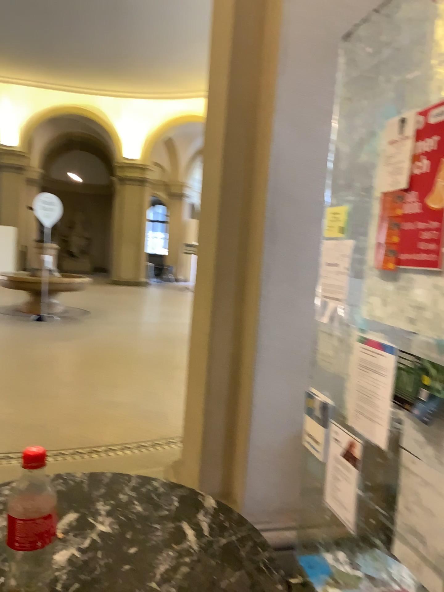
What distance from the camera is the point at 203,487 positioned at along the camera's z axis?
2.65m

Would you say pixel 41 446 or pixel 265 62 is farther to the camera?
pixel 41 446

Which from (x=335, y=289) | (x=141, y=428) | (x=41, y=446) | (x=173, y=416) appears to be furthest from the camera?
(x=173, y=416)

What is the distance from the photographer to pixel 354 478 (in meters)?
1.54

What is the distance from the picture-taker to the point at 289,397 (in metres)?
2.46

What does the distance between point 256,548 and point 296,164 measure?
189 cm

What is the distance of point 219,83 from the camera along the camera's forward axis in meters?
2.56

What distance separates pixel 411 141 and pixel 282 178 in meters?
1.07

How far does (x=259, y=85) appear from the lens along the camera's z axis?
2465 millimetres

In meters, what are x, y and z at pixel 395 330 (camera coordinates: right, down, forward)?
(0.50, 0.12, 1.40)

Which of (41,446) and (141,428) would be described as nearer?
(41,446)

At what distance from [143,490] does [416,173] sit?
1025 mm

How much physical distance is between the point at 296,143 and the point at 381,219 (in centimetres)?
104

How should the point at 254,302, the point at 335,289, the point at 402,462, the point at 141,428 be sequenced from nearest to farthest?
the point at 402,462, the point at 335,289, the point at 254,302, the point at 141,428

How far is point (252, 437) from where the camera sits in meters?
2.45

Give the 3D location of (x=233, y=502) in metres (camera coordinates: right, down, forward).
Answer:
(0.06, 1.07, 2.48)

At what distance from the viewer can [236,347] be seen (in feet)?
8.40

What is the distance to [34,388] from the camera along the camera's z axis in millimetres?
4852

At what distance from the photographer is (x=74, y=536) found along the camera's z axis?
0.82 m

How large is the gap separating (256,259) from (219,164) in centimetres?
53

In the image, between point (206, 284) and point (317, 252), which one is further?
point (206, 284)

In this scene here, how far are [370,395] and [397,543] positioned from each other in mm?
397

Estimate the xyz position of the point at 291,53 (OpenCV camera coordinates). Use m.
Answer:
(0.33, -1.11, 2.31)
